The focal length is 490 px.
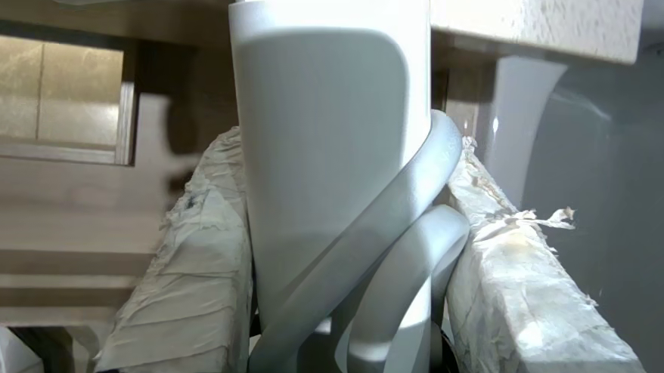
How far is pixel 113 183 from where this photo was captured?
76.7cm

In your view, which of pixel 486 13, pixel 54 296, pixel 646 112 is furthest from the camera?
pixel 646 112

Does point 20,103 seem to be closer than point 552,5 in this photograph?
No

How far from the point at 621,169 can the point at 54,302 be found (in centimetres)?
114.2

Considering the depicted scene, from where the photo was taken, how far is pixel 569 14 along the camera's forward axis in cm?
34.2

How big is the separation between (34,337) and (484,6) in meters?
0.885

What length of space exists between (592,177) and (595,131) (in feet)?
0.346

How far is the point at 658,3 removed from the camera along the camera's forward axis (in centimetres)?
70.0

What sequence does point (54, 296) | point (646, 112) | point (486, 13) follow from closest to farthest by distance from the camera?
point (486, 13) → point (54, 296) → point (646, 112)

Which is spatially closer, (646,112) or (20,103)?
(20,103)

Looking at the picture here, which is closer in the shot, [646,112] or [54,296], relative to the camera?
[54,296]

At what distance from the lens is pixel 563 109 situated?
41.70 inches

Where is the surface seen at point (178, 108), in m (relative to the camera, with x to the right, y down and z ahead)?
(-0.258, -0.131, 0.792)

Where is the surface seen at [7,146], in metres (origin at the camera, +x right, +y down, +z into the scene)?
(-0.430, -0.053, 0.612)

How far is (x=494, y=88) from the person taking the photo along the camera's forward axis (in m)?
0.619

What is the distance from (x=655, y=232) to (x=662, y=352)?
252 millimetres

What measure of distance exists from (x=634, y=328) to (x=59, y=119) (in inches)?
48.29

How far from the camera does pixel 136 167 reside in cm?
77.6

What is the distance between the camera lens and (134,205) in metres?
0.784

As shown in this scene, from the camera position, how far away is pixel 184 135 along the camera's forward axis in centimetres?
80.1

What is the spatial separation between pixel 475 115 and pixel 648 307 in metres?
0.772

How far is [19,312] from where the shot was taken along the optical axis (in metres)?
0.583

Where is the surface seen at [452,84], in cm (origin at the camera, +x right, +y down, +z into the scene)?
(14.8, -12.6, 60.6)
